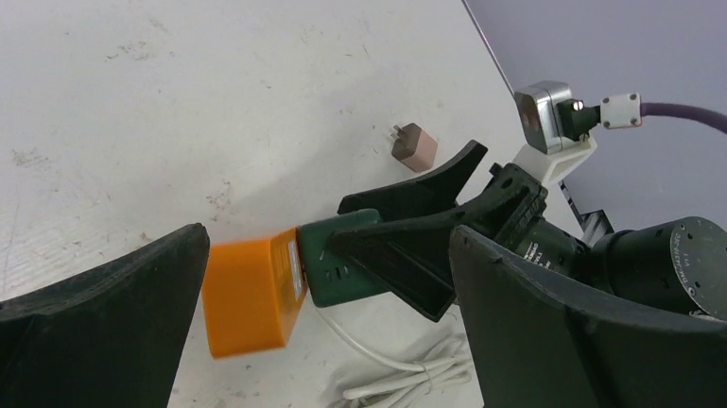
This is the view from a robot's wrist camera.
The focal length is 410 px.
Prompt: If a level laser beam moves downward across the image from its top, which of the beige plug or the orange socket strip does it cross first?
A) the orange socket strip
B) the beige plug
Response: B)

Prompt: Moving at the same steady speed straight from the camera, which could the gripper reach first, the beige plug or the green block at (341, 284)?
A) the green block
B) the beige plug
Response: A)

Prompt: Pushing the orange socket strip over toward the beige plug: left or right, camera view?
A) left
B) right
Response: B)

Prompt: If the arms must not cross, with one working from the image's left and the other from its right, which object goes to the right arm, the beige plug or the orange socket strip?
A) the beige plug
B) the orange socket strip
Response: A)

Prompt: If two balls were rolled at equal speed straight from the camera, one to the green block at (341, 284) and one to the beige plug, which object would be hit first, the beige plug or the green block at (341, 284)?
A) the green block
B) the beige plug
Response: A)

